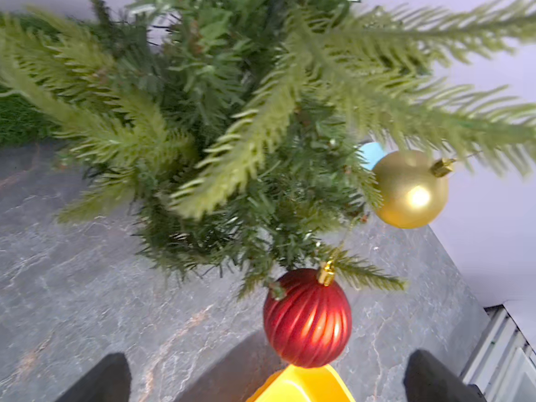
To get my fingers lined up with the red ball, which way and how far do I move sideways? Roughly is fine. -> right by 26 millimeters
Sideways move to line up with the gold ornament @ (412, 181), please. Roughly is fine. -> right by 107 millimeters
In gripper-forward terms, how far away is the red ball from the tips? Roughly is fine. -> 64 millimeters
